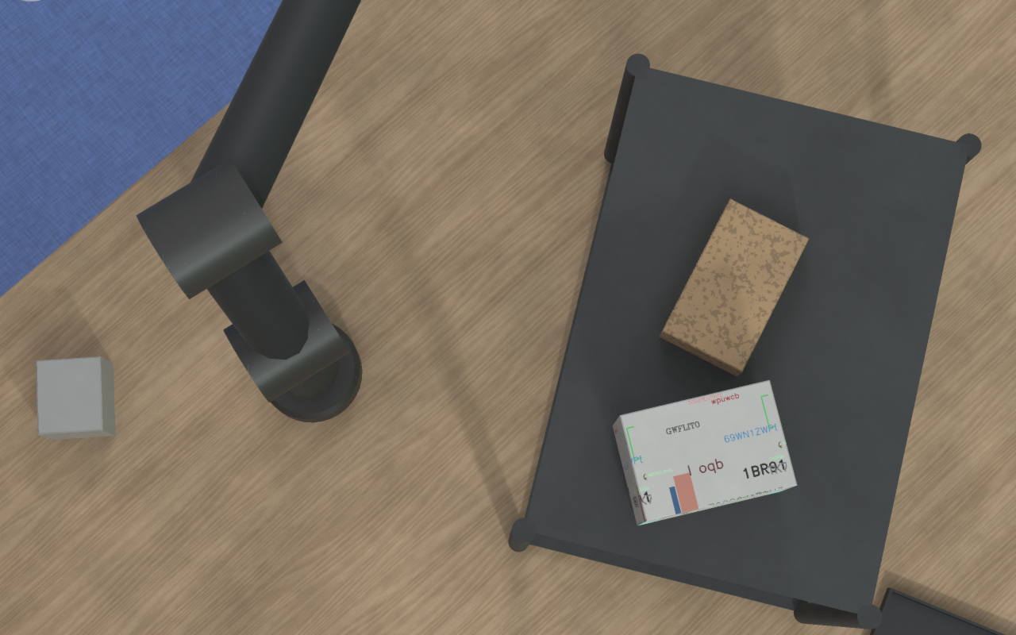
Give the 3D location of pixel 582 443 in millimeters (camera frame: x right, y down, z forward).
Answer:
(51, 87, 1204)

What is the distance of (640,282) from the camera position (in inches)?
48.14

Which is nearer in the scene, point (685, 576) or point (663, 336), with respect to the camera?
point (663, 336)

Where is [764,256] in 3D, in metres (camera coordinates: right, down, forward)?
(0.177, -0.042, 1.199)

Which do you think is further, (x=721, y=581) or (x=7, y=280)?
(x=7, y=280)

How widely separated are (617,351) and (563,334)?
0.853 feet

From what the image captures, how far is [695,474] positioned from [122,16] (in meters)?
1.428

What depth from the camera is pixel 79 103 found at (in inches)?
90.08

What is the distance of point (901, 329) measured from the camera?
1219 mm

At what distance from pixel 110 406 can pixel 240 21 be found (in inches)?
38.72

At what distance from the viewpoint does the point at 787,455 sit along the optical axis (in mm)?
1132

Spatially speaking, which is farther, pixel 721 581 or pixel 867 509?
pixel 721 581

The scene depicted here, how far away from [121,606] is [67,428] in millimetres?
155

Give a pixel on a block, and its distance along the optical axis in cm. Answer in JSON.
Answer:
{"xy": [75, 398], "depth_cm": 141.0}

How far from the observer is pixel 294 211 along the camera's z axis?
1488 mm

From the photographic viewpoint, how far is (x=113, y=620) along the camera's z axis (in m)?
1.432

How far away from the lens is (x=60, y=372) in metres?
1.414

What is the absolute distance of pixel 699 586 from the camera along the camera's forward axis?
4.704 feet
